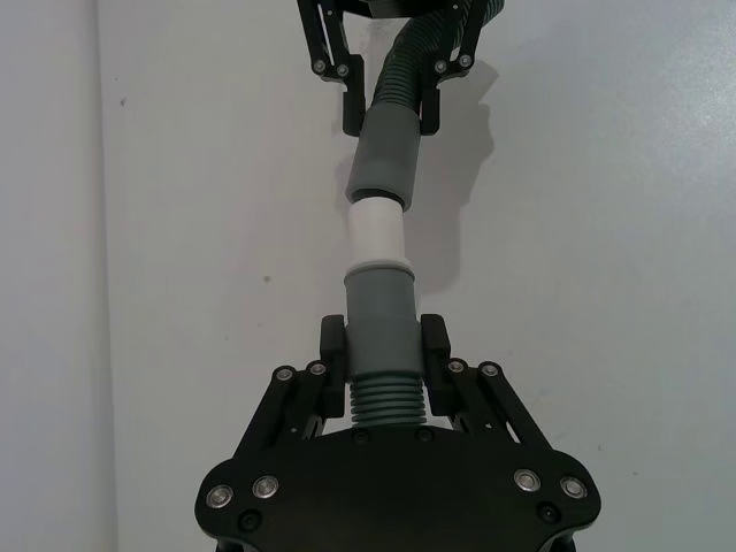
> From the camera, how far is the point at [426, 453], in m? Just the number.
0.103
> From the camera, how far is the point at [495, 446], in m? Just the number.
0.105
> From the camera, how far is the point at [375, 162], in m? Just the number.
0.165
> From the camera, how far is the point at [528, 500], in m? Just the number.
0.091
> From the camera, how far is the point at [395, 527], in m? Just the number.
0.086
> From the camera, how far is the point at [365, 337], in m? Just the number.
0.144
